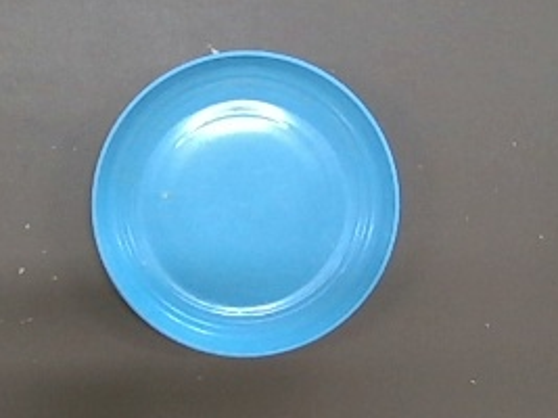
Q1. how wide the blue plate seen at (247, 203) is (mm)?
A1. Around 198 mm

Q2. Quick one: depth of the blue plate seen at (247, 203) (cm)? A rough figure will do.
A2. Around 54 cm

